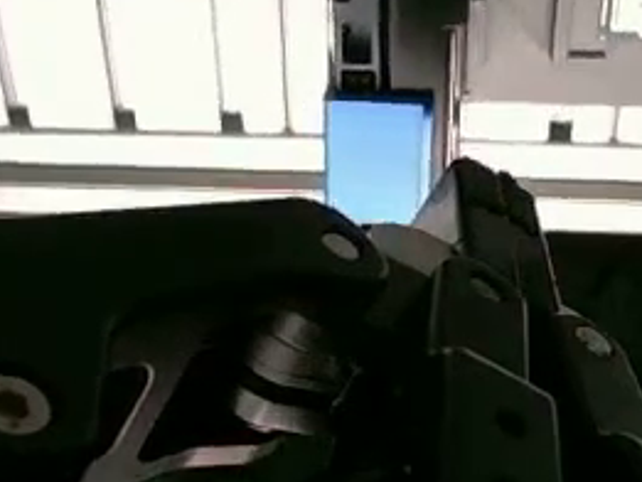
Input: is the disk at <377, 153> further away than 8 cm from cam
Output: Yes
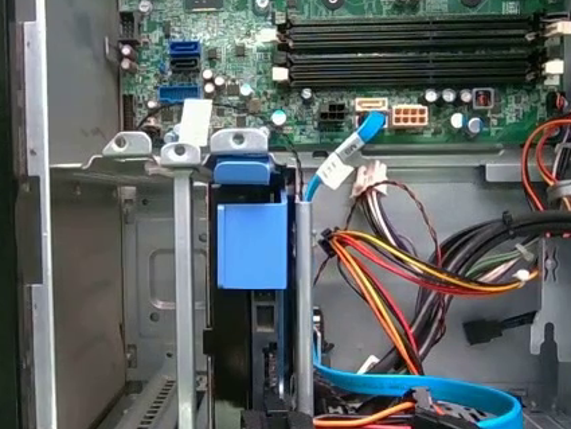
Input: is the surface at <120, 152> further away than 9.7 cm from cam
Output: Yes
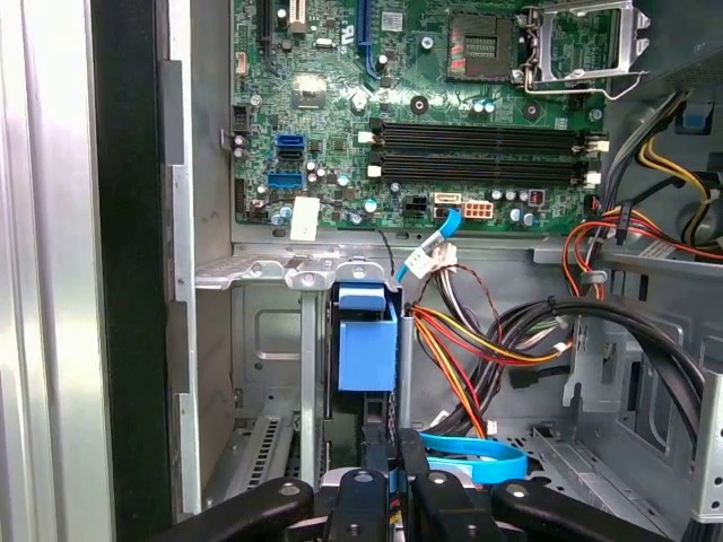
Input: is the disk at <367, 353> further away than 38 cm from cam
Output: No
